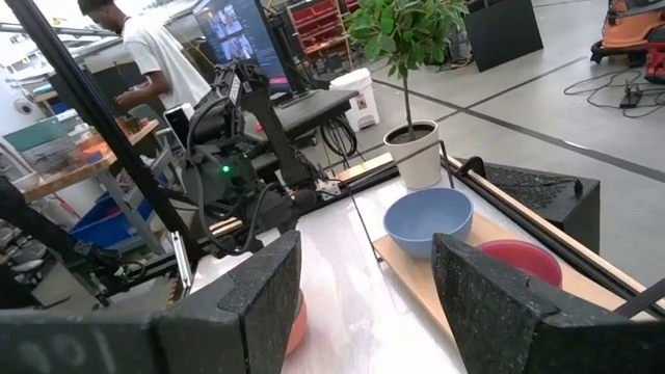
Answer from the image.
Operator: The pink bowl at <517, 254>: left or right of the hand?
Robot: right
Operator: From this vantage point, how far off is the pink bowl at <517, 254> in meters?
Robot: 0.458m
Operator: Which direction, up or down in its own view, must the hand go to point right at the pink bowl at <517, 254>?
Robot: down
